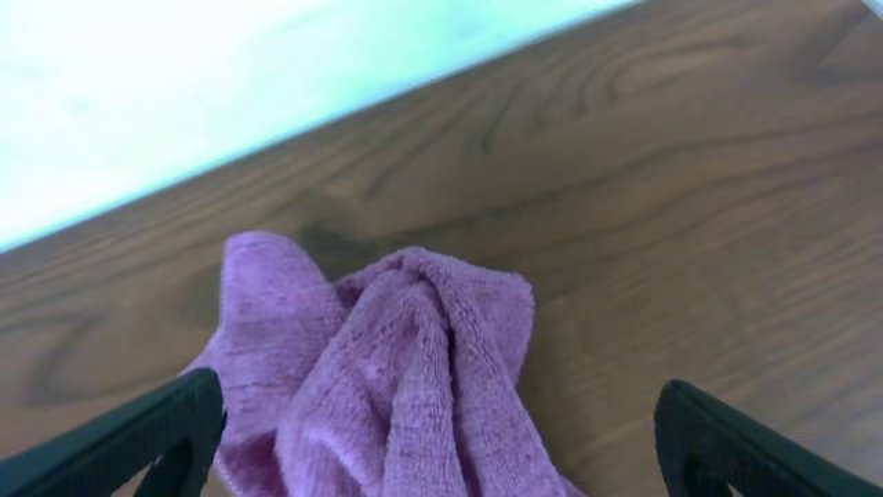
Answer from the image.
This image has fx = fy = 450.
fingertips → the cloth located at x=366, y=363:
8.2 centimetres
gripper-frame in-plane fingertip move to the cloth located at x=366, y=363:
2.8 centimetres left, 4.1 centimetres down
